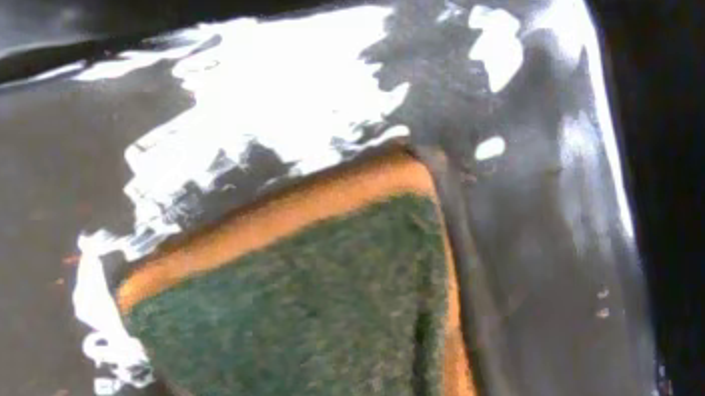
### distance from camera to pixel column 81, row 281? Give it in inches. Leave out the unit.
4.6

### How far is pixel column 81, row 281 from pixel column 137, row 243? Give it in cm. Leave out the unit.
1.3

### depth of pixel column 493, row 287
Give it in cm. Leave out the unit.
12.5

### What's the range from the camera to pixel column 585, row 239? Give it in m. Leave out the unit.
0.126

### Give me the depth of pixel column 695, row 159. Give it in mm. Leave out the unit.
112

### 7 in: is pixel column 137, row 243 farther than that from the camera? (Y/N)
N

